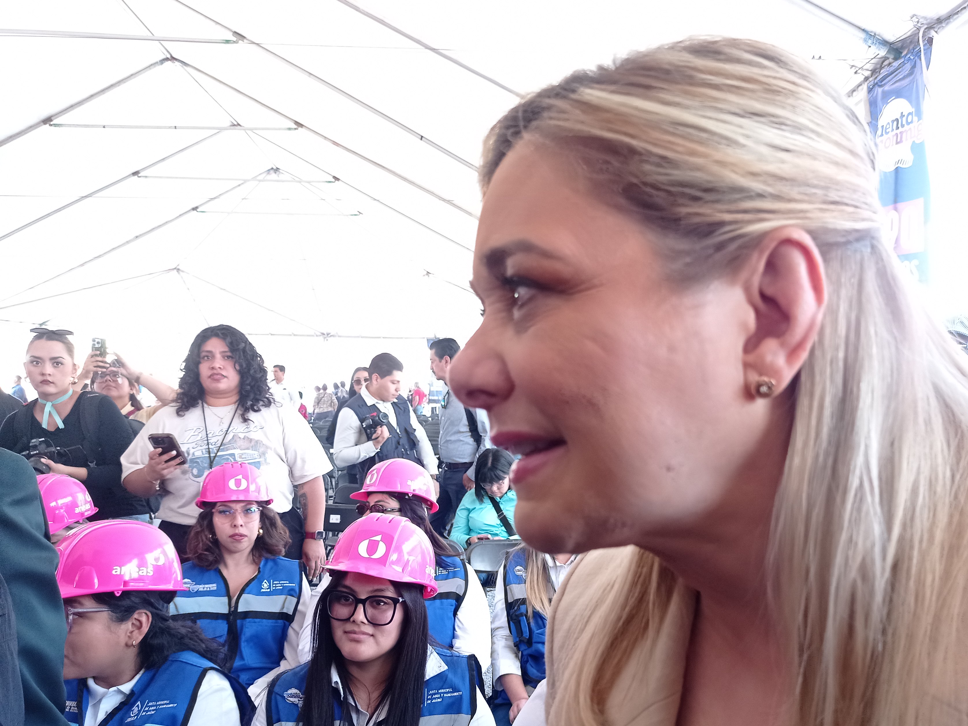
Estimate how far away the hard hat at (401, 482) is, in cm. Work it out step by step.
Edge pixels: (350, 494), (438, 508)
Actual size ≈ 26.0 cm
Apparent size = √((438 − 350)² + (508 − 494)²) = 89 px
Focal length ≈ 930 px
Depth = focal length × actual size / apparent size = 930 × 26.0 / 89 = 271.7 cm
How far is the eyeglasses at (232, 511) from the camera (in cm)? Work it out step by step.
Edge pixels: (213, 512), (260, 512)
Actual size ≈ 13.6 cm
Apparent size = 260 − 213 = 47 px
Depth = focal length × actual size / apparent size = 930 × 13.6 / 47 = 269.1 cm
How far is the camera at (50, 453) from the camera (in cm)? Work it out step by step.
Edge pixels: (24, 457), (83, 448)
Actual size ≈ 19.8 cm
Apparent size = √((83 − 24)² + (457 − 448)²) = 60 px
Depth = focal length × actual size / apparent size = 930 × 19.8 / 60 = 306.9 cm
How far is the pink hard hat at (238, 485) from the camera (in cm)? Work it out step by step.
Edge pixels: (195, 503), (271, 498)
Actual size ≈ 22.2 cm
Apparent size = √((271 − 195)² + (503 − 498)²) = 76 px
Depth = focal length × actual size / apparent size = 930 × 22.2 / 76 = 271.7 cm
